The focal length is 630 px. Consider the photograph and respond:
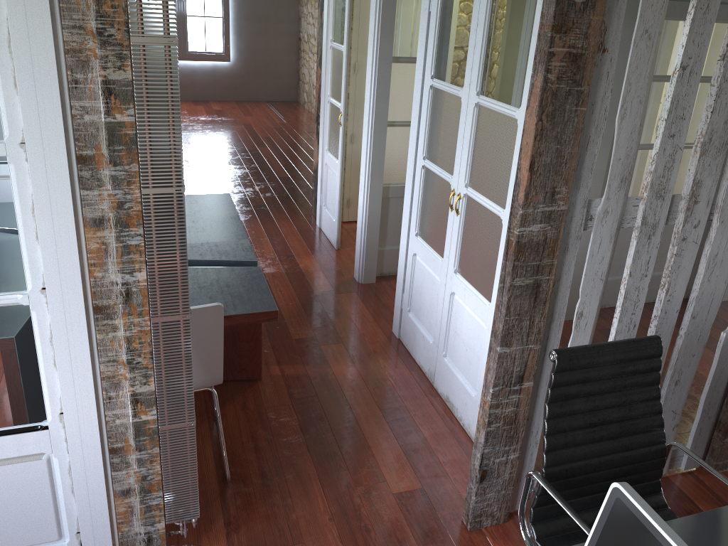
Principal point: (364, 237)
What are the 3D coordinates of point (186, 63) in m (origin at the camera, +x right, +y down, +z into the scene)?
(-3.03, -2.98, 10.75)

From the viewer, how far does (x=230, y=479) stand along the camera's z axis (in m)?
2.76

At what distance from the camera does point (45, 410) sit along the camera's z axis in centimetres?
193

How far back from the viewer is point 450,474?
2.87m

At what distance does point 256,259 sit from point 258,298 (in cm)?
44

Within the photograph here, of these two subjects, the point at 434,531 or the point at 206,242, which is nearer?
the point at 434,531

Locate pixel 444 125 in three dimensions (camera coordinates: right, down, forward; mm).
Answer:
(409, -570, 3194)

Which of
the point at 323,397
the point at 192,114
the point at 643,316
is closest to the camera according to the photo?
the point at 323,397

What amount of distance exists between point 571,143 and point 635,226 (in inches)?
20.3

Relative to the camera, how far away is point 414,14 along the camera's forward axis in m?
4.13

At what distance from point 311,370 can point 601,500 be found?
1.82 metres

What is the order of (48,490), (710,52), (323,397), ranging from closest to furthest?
1. (48,490)
2. (323,397)
3. (710,52)

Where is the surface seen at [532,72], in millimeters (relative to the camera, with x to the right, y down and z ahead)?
(522, -512, 1945)

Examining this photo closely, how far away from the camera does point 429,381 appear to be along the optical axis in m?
3.54

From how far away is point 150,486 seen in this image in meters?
2.10

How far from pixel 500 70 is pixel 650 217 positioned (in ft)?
2.83

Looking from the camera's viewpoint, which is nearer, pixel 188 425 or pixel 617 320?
pixel 188 425

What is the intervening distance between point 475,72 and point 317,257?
2548mm

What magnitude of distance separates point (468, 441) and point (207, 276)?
4.97 feet

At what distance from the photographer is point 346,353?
3755mm

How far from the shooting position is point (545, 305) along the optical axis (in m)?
2.24

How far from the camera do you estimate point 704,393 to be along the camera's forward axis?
9.21ft

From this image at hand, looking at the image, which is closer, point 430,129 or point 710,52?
point 430,129
